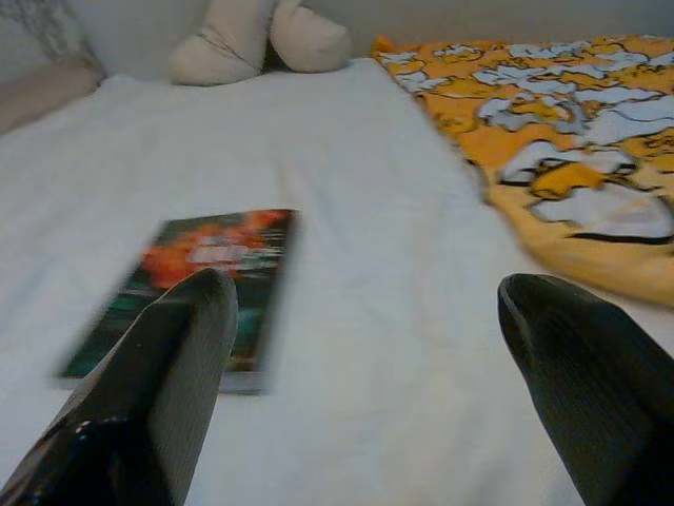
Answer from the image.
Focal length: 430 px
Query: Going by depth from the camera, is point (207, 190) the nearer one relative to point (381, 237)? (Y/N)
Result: N
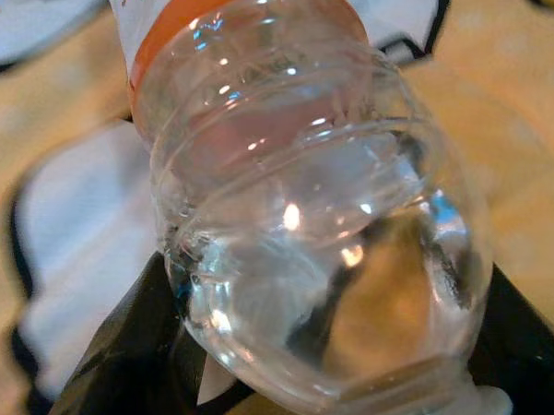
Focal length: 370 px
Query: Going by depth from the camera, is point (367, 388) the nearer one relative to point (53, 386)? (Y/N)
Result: Y
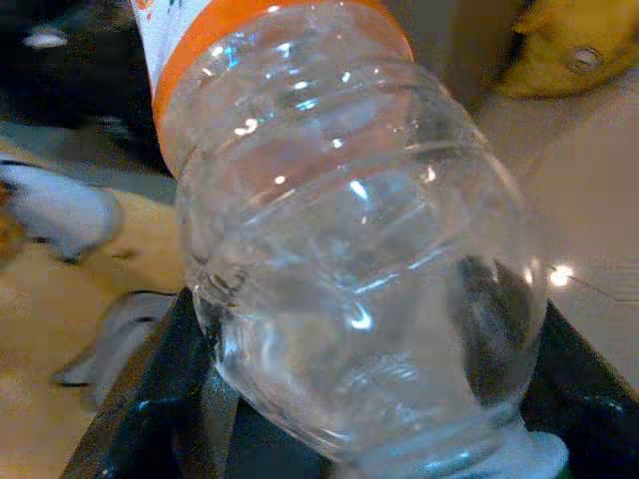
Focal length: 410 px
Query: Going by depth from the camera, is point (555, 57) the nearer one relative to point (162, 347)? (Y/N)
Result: N
